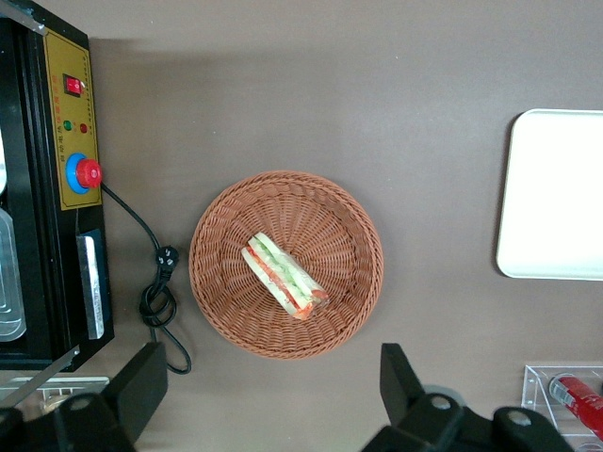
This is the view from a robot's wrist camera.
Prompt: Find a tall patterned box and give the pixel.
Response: not in view

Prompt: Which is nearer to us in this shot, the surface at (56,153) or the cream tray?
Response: the surface at (56,153)

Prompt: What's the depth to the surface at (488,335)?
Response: approx. 24.4 inches

